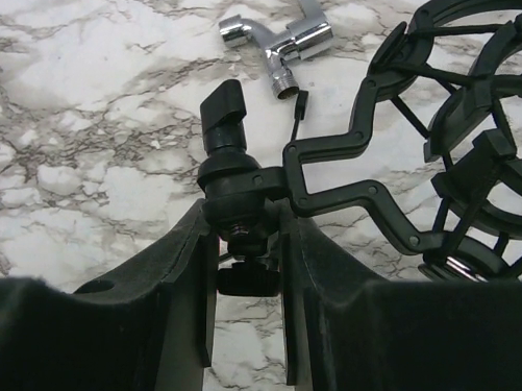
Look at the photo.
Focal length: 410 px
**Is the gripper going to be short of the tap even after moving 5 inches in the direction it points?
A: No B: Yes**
B

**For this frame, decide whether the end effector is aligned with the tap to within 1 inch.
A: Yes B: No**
B

